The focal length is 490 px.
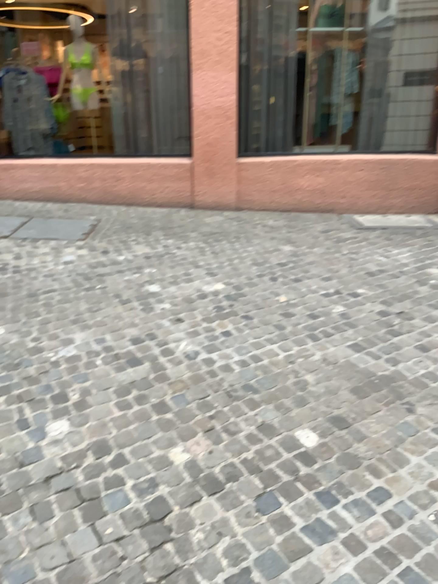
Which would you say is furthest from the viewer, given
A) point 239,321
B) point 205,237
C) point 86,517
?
point 205,237

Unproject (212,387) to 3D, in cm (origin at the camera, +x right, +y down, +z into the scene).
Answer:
(-3, 52, 248)

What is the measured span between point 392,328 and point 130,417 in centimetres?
172

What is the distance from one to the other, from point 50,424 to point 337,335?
5.57 feet

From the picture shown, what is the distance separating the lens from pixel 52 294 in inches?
133

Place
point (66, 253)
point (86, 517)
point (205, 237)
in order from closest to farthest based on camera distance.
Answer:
point (86, 517) → point (66, 253) → point (205, 237)

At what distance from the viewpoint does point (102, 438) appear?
213 centimetres

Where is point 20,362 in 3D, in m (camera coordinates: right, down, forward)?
(-1.06, 0.41, 2.62)

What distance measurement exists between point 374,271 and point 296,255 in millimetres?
651

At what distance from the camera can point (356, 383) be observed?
2.53 metres

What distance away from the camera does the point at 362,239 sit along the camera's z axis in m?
4.56

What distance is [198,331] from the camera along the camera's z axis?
298cm

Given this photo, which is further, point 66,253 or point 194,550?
point 66,253

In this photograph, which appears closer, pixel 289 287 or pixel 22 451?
pixel 22 451

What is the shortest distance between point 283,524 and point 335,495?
259mm

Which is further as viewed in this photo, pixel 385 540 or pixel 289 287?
pixel 289 287

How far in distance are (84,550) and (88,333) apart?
56.8 inches

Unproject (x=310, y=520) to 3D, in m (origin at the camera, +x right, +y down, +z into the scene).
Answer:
(0.33, 0.85, 1.77)

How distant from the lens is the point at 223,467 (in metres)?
1.99

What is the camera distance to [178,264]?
3906 mm

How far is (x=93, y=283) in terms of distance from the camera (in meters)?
3.56

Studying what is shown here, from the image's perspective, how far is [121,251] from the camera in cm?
418

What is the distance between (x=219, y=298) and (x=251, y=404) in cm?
112
